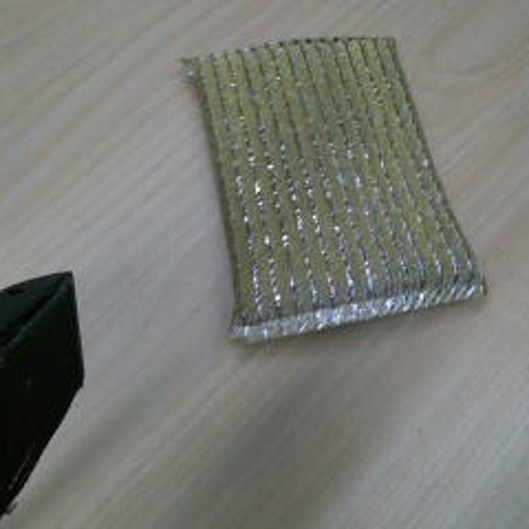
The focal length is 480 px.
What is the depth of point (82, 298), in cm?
17.8
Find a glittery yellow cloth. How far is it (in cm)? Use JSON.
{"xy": [351, 252], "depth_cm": 17.3}
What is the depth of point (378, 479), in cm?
15.9
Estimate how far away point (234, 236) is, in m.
0.177
